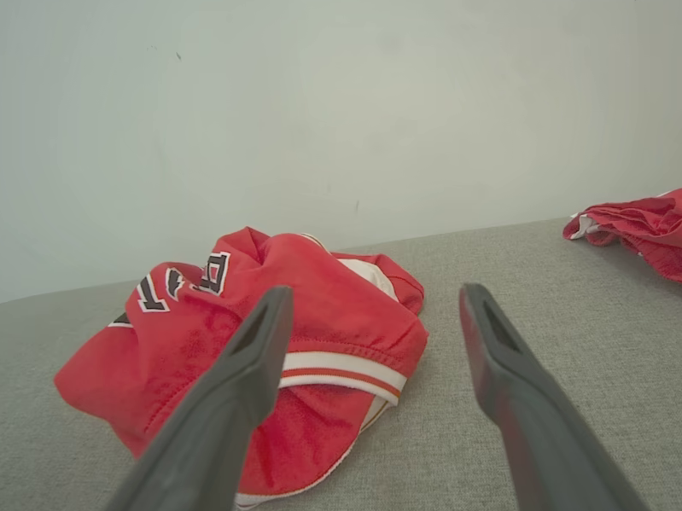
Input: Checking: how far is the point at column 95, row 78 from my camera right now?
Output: 64.4 cm
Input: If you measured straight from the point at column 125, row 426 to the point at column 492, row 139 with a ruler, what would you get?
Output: 53.4 cm
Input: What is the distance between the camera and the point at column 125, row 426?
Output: 20.0 cm
